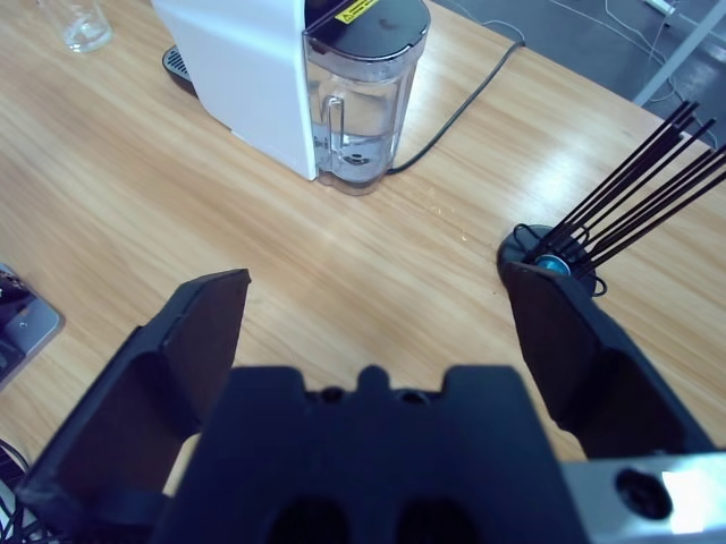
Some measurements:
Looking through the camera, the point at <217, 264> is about 13.8 in away.
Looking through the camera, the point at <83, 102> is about 16.4 in away.
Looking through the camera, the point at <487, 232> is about 15.7 in away.
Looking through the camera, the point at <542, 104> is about 19.2 in away.
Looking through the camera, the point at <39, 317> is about 12.0 in away.
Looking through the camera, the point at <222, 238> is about 14.3 in away.
